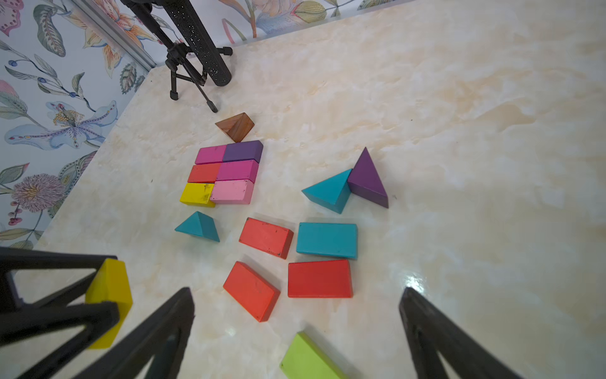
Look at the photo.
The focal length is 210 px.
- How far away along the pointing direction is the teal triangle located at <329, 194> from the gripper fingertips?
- The teal triangle located at <329, 194> lies ahead of the gripper tips, along the gripper axis, by 12.5 cm.
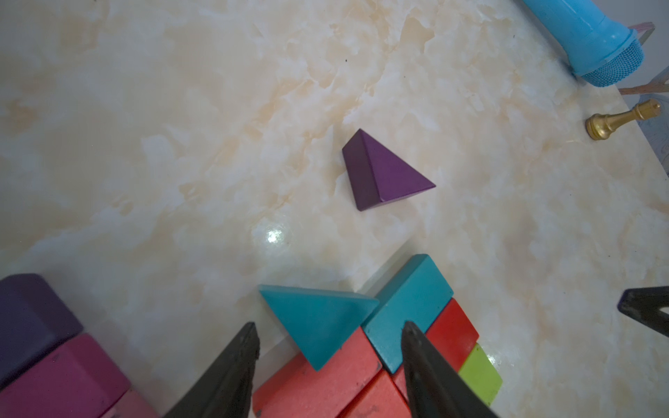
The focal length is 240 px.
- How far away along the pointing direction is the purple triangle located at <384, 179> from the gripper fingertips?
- The purple triangle located at <384, 179> lies ahead of the gripper tips, along the gripper axis, by 5.9 cm.
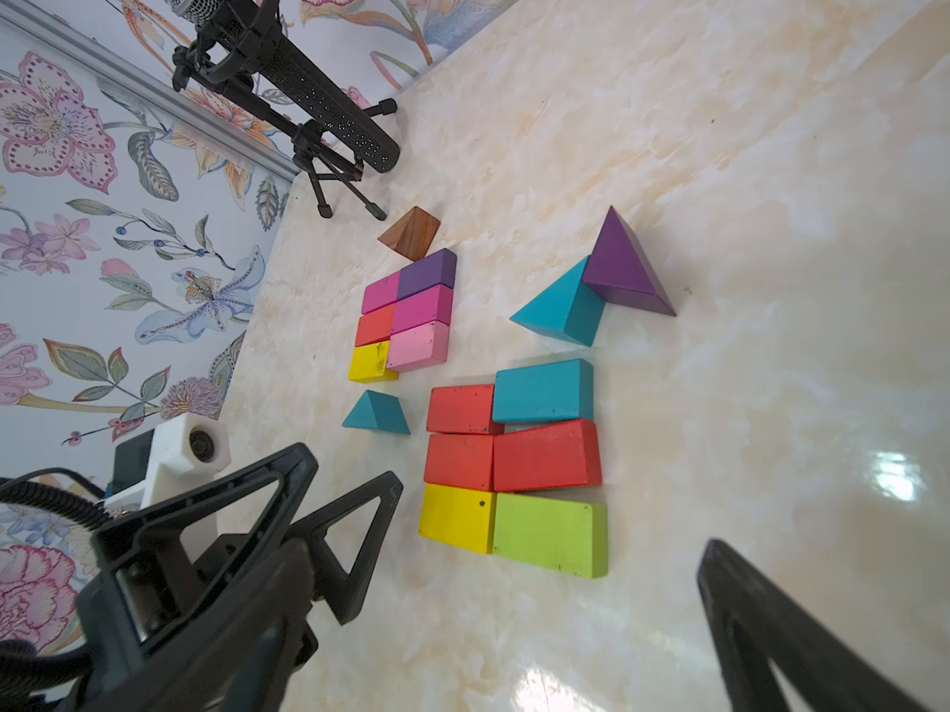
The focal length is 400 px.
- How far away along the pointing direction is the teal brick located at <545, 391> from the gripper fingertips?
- The teal brick located at <545, 391> lies ahead of the gripper tips, along the gripper axis, by 14.1 cm.
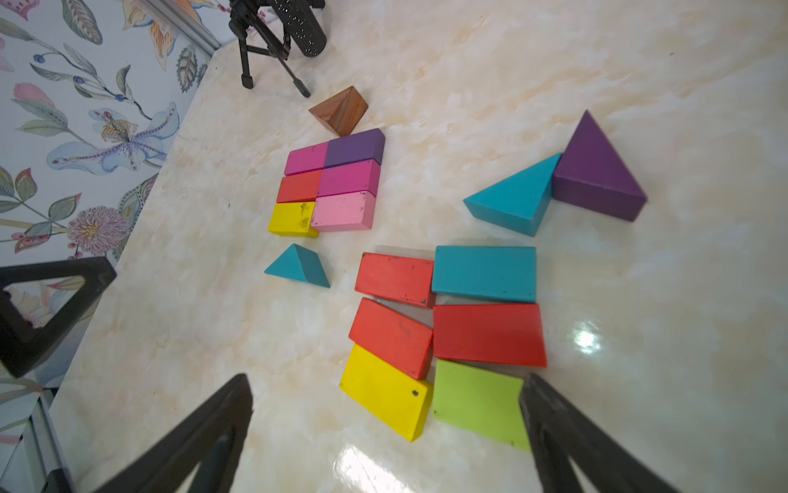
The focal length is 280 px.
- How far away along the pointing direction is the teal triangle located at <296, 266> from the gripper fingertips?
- The teal triangle located at <296, 266> lies ahead of the gripper tips, along the gripper axis, by 13.3 cm.
